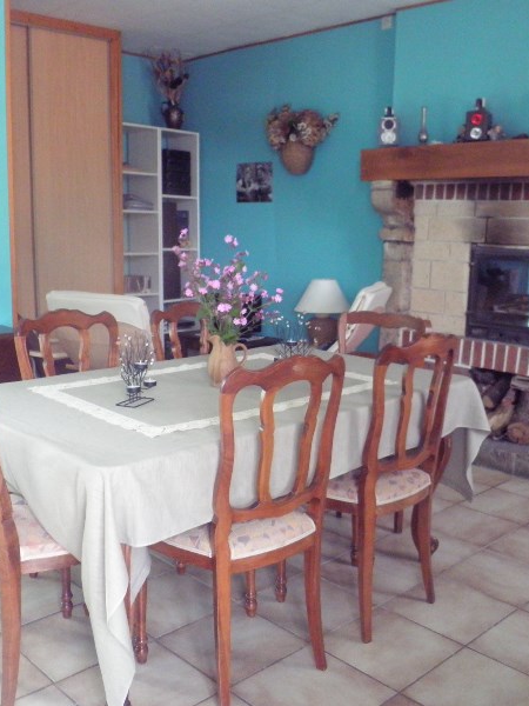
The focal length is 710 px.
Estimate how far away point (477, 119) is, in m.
3.822
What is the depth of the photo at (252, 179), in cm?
545.3
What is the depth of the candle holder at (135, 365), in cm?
220.8
